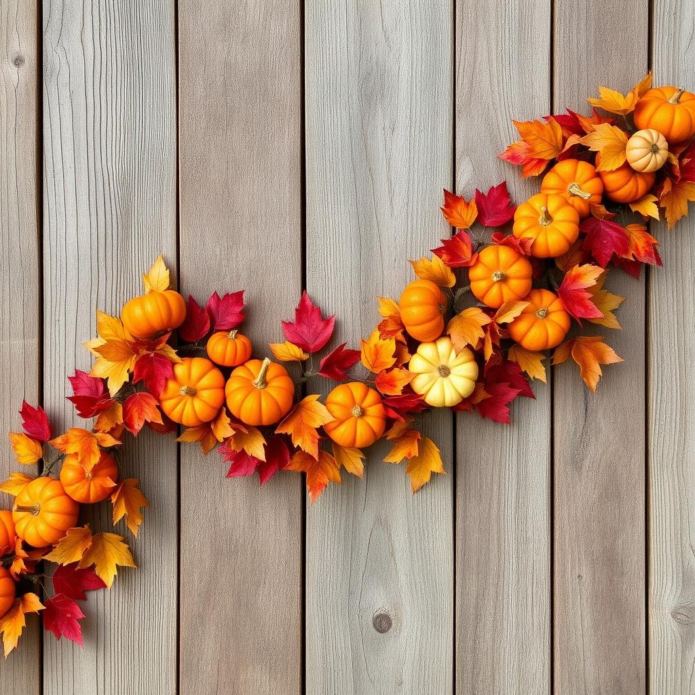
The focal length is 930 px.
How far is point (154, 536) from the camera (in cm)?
102.4
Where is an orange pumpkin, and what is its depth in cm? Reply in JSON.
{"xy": [259, 392], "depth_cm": 95.8}
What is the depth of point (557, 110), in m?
1.03
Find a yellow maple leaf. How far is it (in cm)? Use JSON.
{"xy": [306, 423], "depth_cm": 97.6}
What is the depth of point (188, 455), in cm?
102.2
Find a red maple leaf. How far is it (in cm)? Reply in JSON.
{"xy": [309, 326], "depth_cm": 100.4}
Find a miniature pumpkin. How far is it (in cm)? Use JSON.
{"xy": [442, 372], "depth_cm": 96.6}
